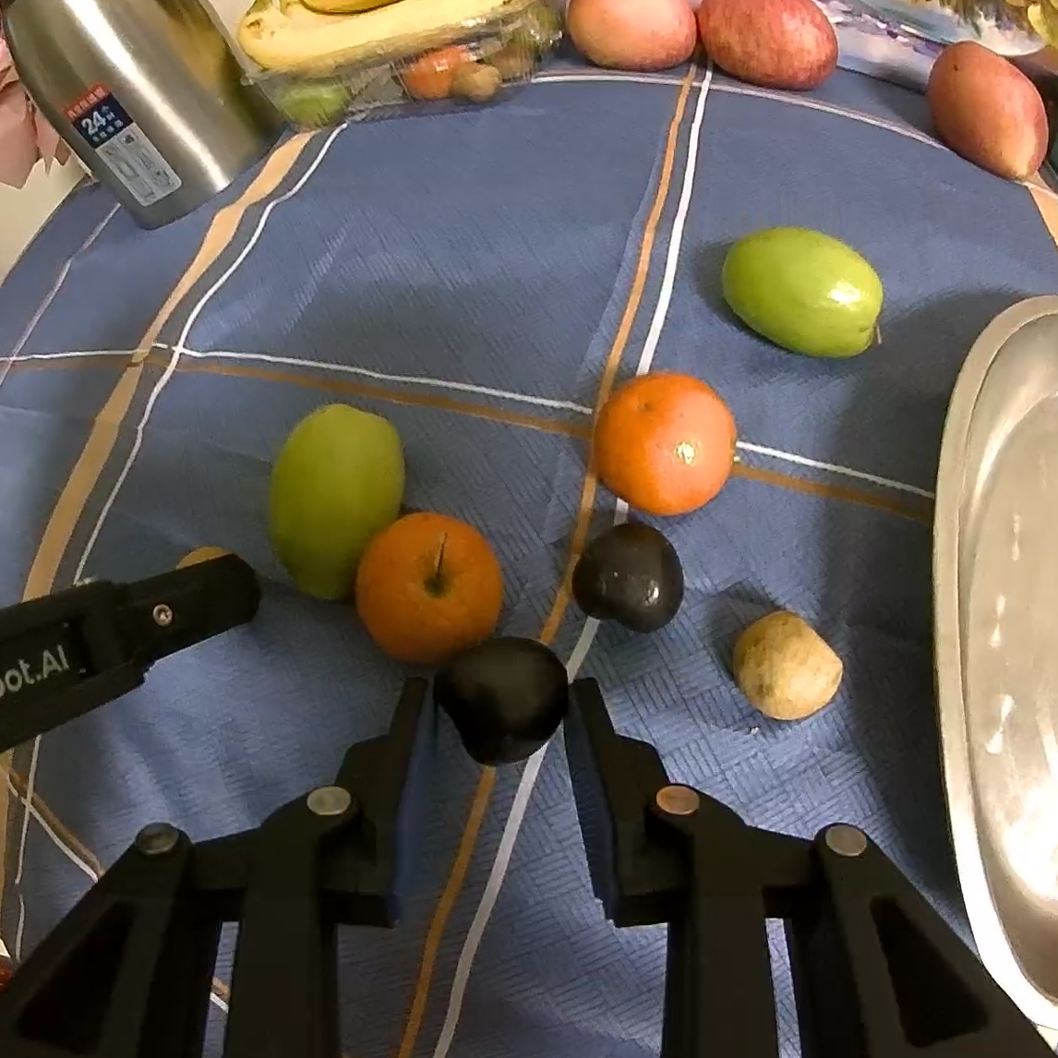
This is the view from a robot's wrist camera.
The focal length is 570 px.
Question: A scan reads the image's pixels row by row starting from the bottom. Which does it reach first, the glossy black fruit at (504,691) or the orange at (663,433)?
Answer: the glossy black fruit

Question: In a top-to-bottom list of what's in the photo, would the glossy black fruit at (504,691) be placed after the orange at (663,433)?
Answer: yes

Question: Of the orange at (663,433) or the glossy black fruit at (504,691), which would a right-moving sweep hit last?
Answer: the orange

Question: If the orange at (663,433) and the glossy black fruit at (504,691) traded places in a tray, with the orange at (663,433) moving to where the glossy black fruit at (504,691) is, which way in the image would the orange at (663,433) move, right or left?
Answer: left

